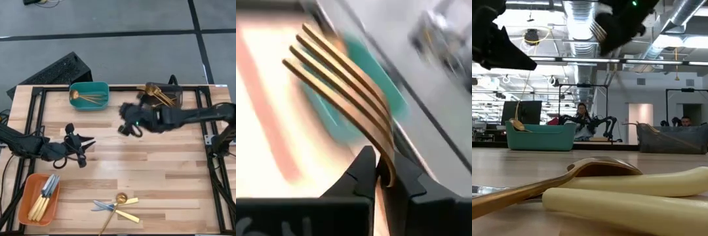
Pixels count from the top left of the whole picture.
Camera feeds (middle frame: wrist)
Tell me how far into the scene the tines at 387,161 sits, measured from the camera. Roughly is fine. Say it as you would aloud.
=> eight centimetres
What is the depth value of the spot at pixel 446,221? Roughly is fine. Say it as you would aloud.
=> four centimetres
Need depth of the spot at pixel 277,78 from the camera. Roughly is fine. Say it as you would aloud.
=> forty-one centimetres
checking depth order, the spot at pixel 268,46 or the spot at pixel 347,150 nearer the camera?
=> the spot at pixel 347,150
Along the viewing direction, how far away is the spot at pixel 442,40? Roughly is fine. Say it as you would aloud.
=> two hundred seventy-one centimetres
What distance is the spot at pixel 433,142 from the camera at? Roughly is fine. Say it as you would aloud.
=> one hundred eighty-two centimetres
